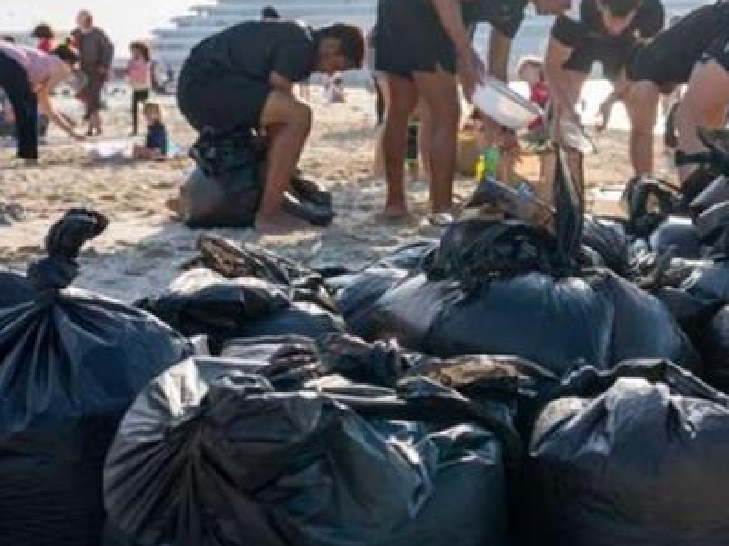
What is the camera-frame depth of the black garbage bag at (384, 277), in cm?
286.1
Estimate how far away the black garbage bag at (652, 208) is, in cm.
370.1
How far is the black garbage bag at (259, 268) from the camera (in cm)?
279.9
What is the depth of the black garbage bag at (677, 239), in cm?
335.0
